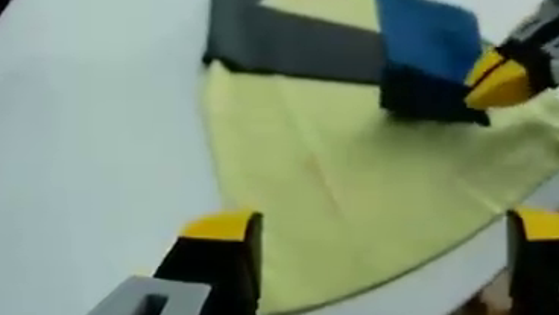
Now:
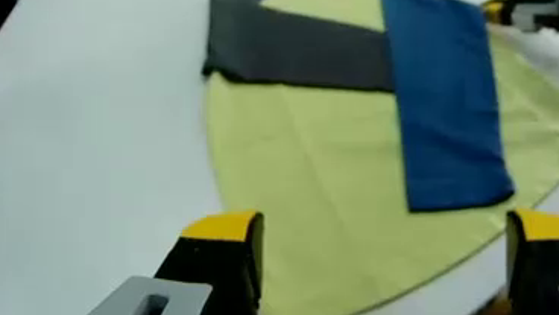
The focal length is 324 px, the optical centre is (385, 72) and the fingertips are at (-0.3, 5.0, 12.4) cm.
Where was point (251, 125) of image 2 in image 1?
[249, 111]
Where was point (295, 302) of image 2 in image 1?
[291, 282]
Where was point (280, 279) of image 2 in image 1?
[277, 260]
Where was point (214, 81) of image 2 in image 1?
[214, 70]
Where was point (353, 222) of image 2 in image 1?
[349, 205]
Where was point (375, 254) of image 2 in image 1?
[371, 237]
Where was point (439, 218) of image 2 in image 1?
[434, 202]
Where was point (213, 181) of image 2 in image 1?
[210, 163]
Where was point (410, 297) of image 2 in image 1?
[406, 279]
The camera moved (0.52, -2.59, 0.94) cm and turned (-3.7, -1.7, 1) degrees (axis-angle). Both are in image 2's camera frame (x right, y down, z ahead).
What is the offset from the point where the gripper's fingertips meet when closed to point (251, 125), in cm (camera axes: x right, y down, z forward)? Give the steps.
In image 1: (249, 111)
Lens distortion: small
Corrected for the turn = (249, 111) rotated by (3.7, 1.7, -1) degrees = (261, 92)
Disparity in y = 92 - 125 = -33 px
Pixels from centre = 92 - 72 = 20 px
Depth = (focal length · move down - pixels from centre · move ahead) / disparity = (324 · (-2.59) - 20 · 0.94) / (-33) = (-839.16 - 18.8) / (-33) = -857.96 / (-33) = 26.0 cm
Right of the camera ≈ -11.5 cm
Down from the camera ≈ 4.6 cm
From the fingertips = (right, down, depth) - fingertips = (-11.5, 4.6, 26.0) - (-0.3, 5.0, 12.4) = (-11.2, -0.4, 13.6) cm
Between the fingers? no
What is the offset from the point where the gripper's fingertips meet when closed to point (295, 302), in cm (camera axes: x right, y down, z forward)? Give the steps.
In image 1: (291, 282)
Lens distortion: too large to triangulate
Depth ≈ 15.5 cm
Right of the camera ≈ -5.5 cm
Down from the camera ≈ 14.0 cm
From the fingertips = (right, down, depth) - fingertips = (-5.5, 14.0, 15.5) - (-0.3, 5.0, 12.4) = (-5.2, 9.0, 3.1) cm
Between the fingers? no
